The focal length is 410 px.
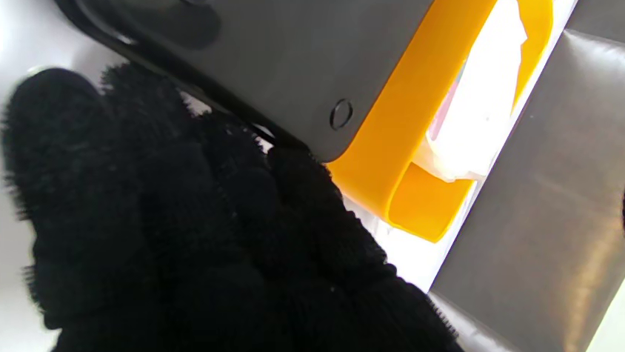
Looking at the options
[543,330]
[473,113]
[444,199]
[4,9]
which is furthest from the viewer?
[543,330]

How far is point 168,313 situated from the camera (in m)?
0.080

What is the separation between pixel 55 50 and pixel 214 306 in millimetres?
89

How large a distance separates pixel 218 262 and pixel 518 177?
1.671ft

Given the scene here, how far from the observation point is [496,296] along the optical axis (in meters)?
0.498

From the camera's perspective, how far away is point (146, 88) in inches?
4.10

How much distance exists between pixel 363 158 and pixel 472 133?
0.083 metres

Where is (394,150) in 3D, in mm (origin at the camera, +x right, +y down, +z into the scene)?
(37, -12, 178)

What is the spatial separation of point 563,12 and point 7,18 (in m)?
0.568

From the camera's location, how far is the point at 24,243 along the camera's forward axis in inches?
5.30

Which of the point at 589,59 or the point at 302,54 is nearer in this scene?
the point at 302,54

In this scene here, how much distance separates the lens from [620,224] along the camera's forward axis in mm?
435

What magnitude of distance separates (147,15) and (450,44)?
13.0 centimetres

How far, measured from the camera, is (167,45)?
99mm

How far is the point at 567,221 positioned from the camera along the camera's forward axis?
0.465 m

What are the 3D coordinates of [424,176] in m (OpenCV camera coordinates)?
(0.072, 0.000, 0.254)

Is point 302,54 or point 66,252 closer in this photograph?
point 66,252

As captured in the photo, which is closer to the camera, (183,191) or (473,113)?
(183,191)

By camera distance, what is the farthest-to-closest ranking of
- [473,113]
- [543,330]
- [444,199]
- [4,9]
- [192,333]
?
[543,330] → [444,199] → [473,113] → [4,9] → [192,333]

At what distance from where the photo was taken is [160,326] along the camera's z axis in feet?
0.258

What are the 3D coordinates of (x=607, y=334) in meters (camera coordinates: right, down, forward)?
(0.317, 0.170, 0.425)

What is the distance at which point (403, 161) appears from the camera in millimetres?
174

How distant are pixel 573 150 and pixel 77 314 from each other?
54.2cm
